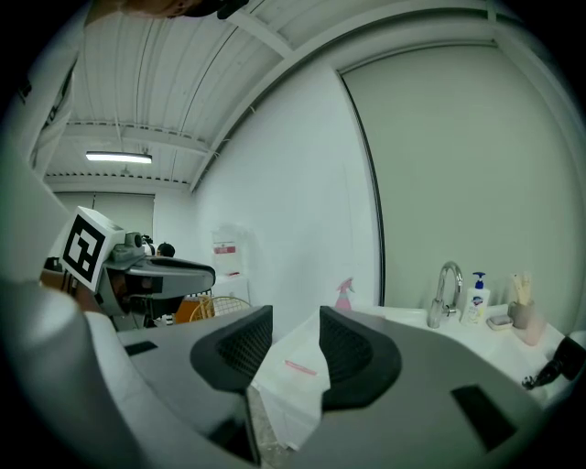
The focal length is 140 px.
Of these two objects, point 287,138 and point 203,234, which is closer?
point 287,138

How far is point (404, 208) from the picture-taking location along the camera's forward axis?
0.580 m

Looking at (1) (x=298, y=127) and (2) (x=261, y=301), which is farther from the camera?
(2) (x=261, y=301)

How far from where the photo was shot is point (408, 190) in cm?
56.2

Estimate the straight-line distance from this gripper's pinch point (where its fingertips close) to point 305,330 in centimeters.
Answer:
49.8

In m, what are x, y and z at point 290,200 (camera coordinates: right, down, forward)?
(-0.022, -0.241, 0.887)

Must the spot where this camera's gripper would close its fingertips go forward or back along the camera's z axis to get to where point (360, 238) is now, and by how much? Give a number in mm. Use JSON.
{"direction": "forward", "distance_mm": 492}

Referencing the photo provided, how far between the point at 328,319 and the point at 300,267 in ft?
2.456

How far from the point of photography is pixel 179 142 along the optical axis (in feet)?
5.034

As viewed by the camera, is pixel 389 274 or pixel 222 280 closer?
pixel 389 274

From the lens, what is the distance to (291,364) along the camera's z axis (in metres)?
0.321

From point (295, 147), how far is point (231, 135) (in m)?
1.546

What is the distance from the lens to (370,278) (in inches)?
22.10

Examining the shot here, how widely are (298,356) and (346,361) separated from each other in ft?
1.359

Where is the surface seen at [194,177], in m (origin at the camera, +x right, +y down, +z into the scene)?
(-2.323, -1.397, 2.680)

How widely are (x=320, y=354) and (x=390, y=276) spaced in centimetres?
51.0

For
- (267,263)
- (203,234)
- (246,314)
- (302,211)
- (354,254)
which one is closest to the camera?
(246,314)

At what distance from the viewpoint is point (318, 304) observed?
740 mm

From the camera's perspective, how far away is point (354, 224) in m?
0.615

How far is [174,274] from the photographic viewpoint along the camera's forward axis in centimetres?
12.5

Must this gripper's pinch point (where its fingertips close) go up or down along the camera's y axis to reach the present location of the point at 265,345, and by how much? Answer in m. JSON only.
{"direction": "down", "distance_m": 0.030}

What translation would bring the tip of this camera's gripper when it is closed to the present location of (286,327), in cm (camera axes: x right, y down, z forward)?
(-5.2, 61.2, 80.6)

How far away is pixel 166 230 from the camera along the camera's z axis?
269.1 cm

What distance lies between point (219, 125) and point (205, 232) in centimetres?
180.4

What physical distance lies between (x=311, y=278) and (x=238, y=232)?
83.2 cm

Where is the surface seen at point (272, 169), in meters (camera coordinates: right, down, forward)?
(-0.172, -0.539, 1.024)

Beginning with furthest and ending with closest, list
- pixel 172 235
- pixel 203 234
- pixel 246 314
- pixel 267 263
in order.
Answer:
pixel 172 235 → pixel 203 234 → pixel 267 263 → pixel 246 314
